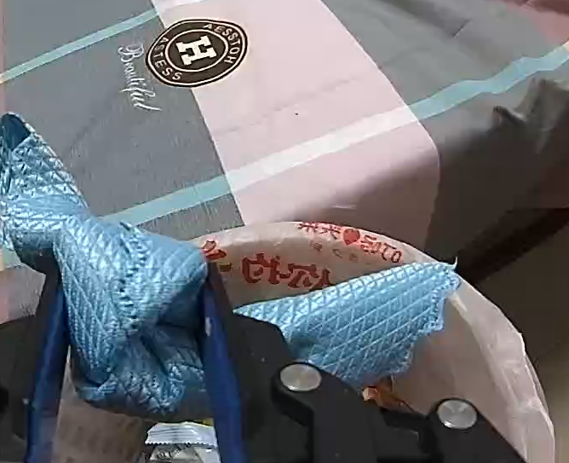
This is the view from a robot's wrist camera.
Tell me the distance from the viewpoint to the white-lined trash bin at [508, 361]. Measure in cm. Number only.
24.2
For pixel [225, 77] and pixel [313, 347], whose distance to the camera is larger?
pixel [225, 77]
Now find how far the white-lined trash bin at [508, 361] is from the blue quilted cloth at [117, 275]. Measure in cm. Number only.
21.0
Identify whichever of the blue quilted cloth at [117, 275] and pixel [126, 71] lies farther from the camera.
pixel [126, 71]
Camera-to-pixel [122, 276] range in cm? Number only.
10.5
